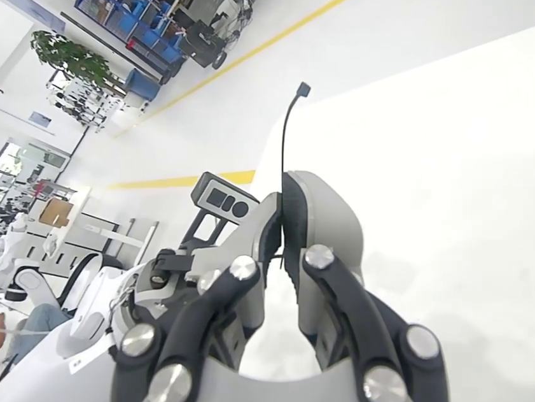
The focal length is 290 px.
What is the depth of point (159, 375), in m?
0.06
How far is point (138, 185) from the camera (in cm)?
370.8
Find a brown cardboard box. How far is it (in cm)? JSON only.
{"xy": [56, 213], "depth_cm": 247.9}
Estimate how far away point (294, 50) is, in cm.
242.4
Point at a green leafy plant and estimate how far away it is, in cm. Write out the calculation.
Location: (58, 51)
Edges: (65, 73), (81, 44)
Span in pixels = √((81 − 65)² + (73 − 44)²) = 33 px
Physical span ≈ 56.8 cm
Distance = focal length × physical span / span in pixels = 290 × 56.8 / 33 = 499.2 cm
